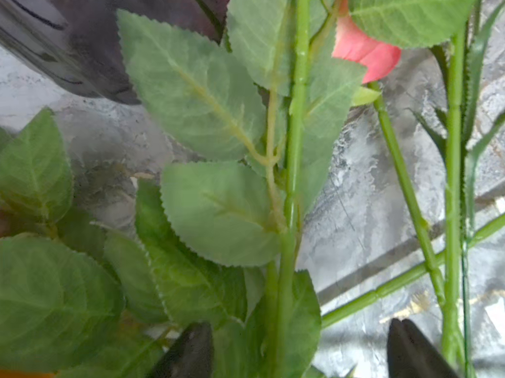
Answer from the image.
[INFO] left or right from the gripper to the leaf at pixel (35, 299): left
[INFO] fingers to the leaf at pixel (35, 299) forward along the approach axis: 1.3 cm
